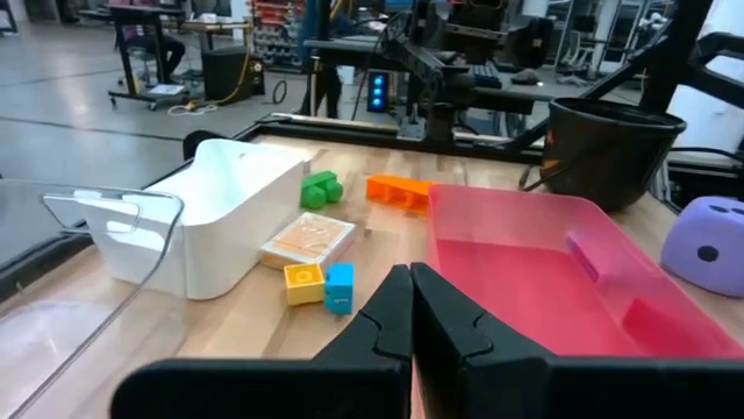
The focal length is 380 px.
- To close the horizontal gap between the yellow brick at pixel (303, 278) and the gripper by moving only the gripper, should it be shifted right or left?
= left
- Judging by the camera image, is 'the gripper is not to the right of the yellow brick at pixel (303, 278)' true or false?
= false
